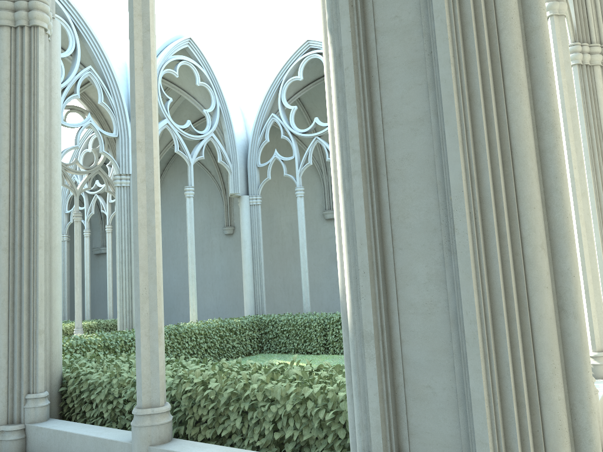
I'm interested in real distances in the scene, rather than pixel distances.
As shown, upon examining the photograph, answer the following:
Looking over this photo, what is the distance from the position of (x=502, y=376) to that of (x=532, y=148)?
0.86 metres

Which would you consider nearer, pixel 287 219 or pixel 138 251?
pixel 138 251

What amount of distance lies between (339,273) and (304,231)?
34.5 feet

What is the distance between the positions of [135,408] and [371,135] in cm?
229

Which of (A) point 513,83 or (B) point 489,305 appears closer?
(B) point 489,305

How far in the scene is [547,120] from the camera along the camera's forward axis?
203 centimetres

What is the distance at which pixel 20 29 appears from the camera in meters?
4.41

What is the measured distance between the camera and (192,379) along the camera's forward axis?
393 centimetres

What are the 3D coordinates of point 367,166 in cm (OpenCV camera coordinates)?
(27, -25, 217)

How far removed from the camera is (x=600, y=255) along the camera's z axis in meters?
5.65

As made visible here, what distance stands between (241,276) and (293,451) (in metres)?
16.6

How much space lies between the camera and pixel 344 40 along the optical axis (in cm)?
225

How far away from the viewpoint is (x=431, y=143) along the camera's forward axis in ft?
6.80

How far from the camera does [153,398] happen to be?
3260 mm

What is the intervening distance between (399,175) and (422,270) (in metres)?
0.40

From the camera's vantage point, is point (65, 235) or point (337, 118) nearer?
point (337, 118)

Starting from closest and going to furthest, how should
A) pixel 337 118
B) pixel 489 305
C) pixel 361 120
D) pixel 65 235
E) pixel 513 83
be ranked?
1. pixel 489 305
2. pixel 513 83
3. pixel 361 120
4. pixel 337 118
5. pixel 65 235

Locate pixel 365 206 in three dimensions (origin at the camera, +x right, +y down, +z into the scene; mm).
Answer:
(262, -81, 2143)

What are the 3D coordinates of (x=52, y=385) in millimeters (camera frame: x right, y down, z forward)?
(-2076, 1326, 4347)

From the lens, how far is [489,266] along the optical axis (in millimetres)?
1906

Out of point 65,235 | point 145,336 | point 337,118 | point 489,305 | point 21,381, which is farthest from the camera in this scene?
point 65,235

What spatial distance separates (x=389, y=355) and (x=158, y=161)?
2.20 metres

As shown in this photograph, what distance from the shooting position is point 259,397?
3221 mm
